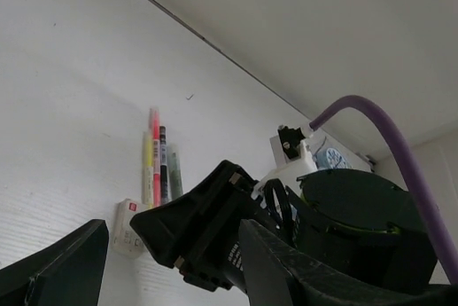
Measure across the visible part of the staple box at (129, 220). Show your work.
Physical span ~ 6.0 cm
Opposite edges: (128, 255), (130, 199)
Span in the image = sqrt((130 - 128)**2 + (255 - 199)**2) = 56 px
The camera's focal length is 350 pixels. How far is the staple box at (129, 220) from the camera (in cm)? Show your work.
Depth = focal length * physical span / span in the image = 350 * 6.0 / 56 = 37.5 cm
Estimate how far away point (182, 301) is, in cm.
38.5
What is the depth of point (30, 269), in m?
0.091
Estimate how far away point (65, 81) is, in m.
0.388
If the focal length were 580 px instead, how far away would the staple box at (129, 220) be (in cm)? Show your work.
Depth = focal length * physical span / span in the image = 580 * 6.0 / 56 = 62.1 cm
